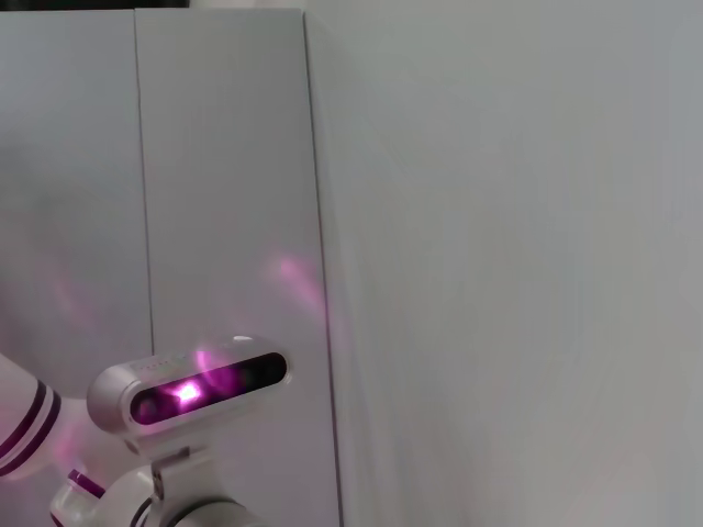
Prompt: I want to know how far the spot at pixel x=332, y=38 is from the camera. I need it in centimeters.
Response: about 109.4 cm

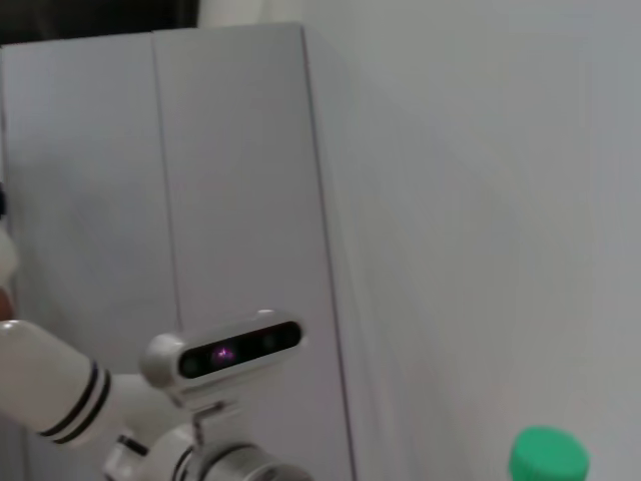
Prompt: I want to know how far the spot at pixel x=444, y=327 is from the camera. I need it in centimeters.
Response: about 88.4 cm

